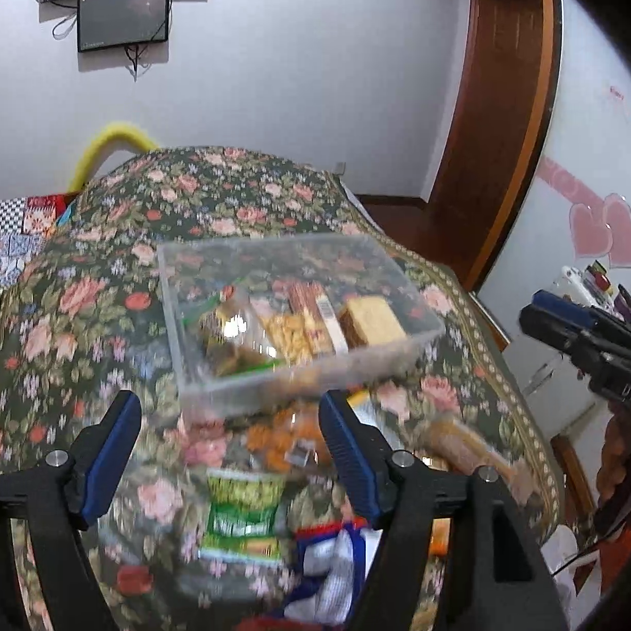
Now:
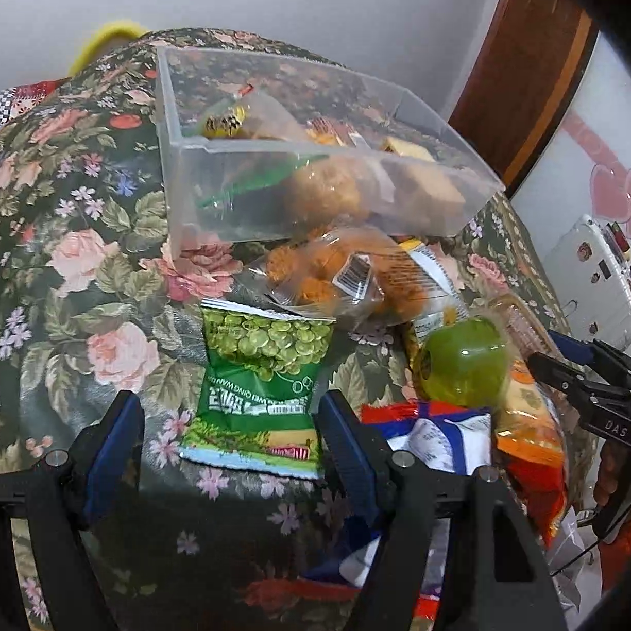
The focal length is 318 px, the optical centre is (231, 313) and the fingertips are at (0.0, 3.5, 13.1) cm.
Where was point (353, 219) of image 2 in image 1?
[307, 405]
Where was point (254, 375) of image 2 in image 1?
[238, 511]
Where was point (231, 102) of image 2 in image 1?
[218, 302]
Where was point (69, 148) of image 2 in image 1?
[97, 326]
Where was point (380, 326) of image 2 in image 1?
[326, 470]
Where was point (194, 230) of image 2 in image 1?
[199, 409]
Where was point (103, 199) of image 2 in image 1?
[131, 382]
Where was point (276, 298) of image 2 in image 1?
[252, 463]
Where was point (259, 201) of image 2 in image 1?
[243, 393]
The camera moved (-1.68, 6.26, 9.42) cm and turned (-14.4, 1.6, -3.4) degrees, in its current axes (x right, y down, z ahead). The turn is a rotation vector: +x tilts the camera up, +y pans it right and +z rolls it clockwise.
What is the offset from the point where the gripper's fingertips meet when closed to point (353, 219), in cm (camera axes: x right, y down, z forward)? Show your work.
Same point in image 1: (307, 405)
Lens distortion: too large to triangulate
Depth: about 18.3 cm
Right of the camera: about 7.6 cm
Down from the camera: about -5.9 cm
Offset = (right, down, depth) - fingertips = (7.6, -5.9, 18.3) - (0.0, 3.5, 13.1) = (7.6, -9.4, 5.2) cm
Would the fingertips close on that exact spot? no
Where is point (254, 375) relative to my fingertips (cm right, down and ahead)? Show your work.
Same point in image 1: (238, 511)
Lens distortion: too large to triangulate
Depth: about 12.5 cm
Right of the camera = (x - centre x) * depth / focal length = (254 - 231) * 12.5 / 318 = 0.9 cm
Down from the camera = (y - centre y) * depth / focal length = (375 - 313) * 12.5 / 318 = 2.4 cm
Offset = (right, down, depth) - fingertips = (0.9, 2.4, 12.5) - (0.0, 3.5, 13.1) = (0.9, -1.1, -0.6) cm
Would the fingertips close on that exact spot? maybe
